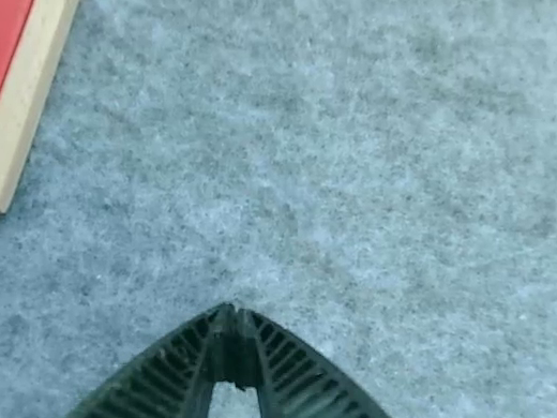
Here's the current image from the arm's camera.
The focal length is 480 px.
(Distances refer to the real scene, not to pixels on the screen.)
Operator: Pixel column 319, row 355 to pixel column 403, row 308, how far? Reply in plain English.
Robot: ~5.7 cm
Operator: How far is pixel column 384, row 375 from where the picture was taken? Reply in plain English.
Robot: Roughly 14.6 cm.
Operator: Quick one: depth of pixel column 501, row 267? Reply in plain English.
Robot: Somewhere near 15.9 cm.
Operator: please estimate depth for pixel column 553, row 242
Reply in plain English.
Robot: 16.4 cm from the camera.
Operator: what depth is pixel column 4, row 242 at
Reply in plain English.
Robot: I'd say 13.9 cm.
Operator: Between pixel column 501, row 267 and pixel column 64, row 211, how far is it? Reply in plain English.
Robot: They're about 13.9 cm apart.
